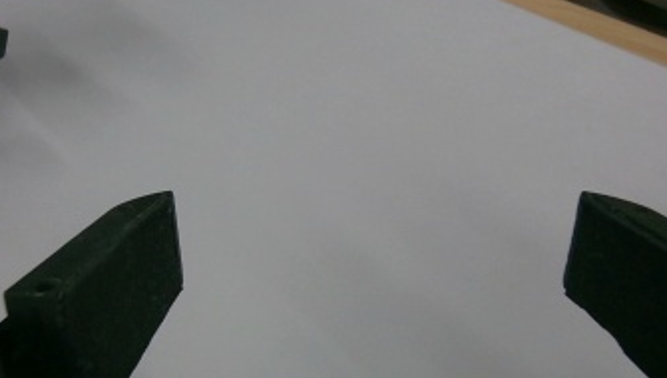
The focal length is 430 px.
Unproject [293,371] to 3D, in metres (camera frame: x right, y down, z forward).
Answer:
(-0.018, 0.082, 0.196)

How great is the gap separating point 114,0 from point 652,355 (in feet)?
1.528

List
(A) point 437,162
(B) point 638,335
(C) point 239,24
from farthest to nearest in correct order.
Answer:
(C) point 239,24
(A) point 437,162
(B) point 638,335

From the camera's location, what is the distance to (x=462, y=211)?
9.93 inches

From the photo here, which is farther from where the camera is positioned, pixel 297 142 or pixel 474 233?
pixel 297 142

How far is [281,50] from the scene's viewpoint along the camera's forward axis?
13.87 inches

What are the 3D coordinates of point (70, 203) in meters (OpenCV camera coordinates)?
(-0.154, 0.009, 0.253)

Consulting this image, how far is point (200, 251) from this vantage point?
0.234 m

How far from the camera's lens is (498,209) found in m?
0.253

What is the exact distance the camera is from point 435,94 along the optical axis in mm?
319

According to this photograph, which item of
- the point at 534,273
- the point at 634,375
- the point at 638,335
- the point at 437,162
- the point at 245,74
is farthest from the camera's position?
the point at 245,74

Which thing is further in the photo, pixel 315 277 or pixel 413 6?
pixel 413 6

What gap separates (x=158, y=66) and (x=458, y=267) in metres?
0.269

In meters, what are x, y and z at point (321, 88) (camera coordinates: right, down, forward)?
(-0.009, -0.075, 0.322)

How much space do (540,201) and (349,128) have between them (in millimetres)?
129

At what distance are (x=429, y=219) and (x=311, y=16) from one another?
0.232 metres

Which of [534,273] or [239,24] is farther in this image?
[239,24]

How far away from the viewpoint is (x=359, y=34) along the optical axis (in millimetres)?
369

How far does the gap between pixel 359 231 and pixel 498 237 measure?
0.078m

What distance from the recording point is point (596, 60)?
34.7 cm

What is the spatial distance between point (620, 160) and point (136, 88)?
341 millimetres

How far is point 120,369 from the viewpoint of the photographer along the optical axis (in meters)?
0.071

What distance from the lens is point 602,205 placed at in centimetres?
8.4
